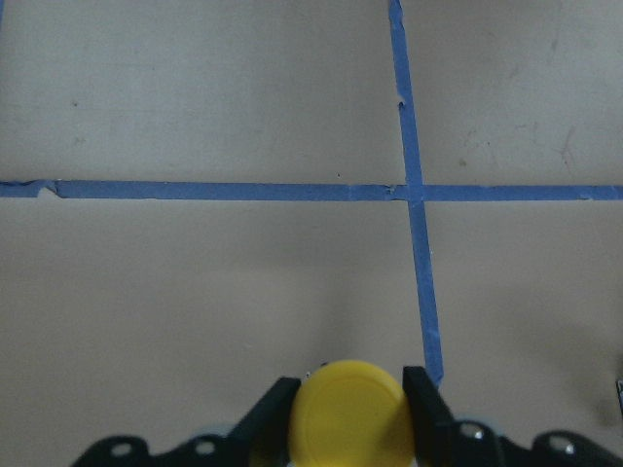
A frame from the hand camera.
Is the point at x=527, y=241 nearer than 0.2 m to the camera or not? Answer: No.
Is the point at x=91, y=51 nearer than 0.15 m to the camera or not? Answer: No.
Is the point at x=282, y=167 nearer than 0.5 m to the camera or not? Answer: Yes.
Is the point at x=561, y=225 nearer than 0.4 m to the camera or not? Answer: Yes.
